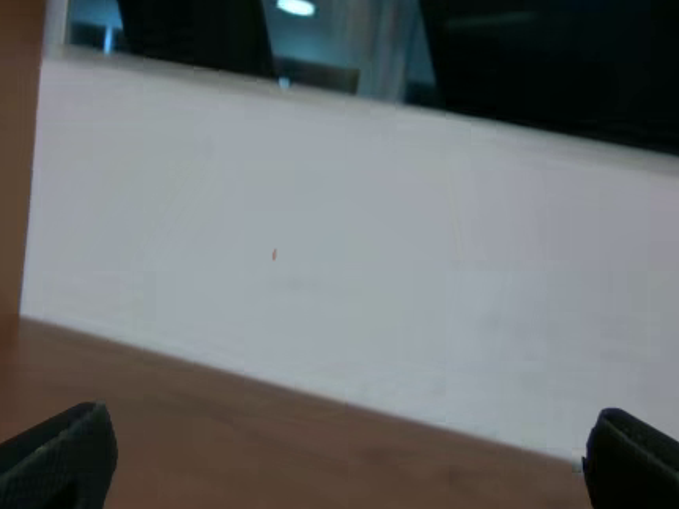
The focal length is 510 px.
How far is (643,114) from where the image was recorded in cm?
58.2

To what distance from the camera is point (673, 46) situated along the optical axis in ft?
1.857

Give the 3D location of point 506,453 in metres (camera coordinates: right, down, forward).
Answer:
(0.203, 0.242, 0.618)

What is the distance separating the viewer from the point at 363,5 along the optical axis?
627 millimetres

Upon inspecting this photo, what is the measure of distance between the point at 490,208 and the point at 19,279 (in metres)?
0.659

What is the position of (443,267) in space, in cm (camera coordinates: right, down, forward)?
(12.7, 1.5, 62.5)

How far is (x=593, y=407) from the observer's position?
61.6cm

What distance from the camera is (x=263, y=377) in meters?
0.694

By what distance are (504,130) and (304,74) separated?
25.8cm

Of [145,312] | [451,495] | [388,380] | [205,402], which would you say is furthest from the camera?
[145,312]

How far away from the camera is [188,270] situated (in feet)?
2.274

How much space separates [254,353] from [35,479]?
0.629 meters

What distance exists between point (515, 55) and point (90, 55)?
54.8 cm

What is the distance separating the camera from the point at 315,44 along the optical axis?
0.644 m

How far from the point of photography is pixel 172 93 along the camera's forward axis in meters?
0.661

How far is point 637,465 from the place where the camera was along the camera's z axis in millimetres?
79

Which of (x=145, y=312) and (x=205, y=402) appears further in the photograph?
(x=145, y=312)

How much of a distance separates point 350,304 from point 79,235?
15.51 inches

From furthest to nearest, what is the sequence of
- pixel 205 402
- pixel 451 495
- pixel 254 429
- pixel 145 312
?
1. pixel 145 312
2. pixel 205 402
3. pixel 254 429
4. pixel 451 495

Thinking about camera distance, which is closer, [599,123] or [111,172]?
[599,123]

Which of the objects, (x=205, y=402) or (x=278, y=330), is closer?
(x=205, y=402)

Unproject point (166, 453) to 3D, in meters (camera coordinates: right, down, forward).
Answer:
(-0.170, 0.195, 0.504)

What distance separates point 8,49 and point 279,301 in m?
0.465
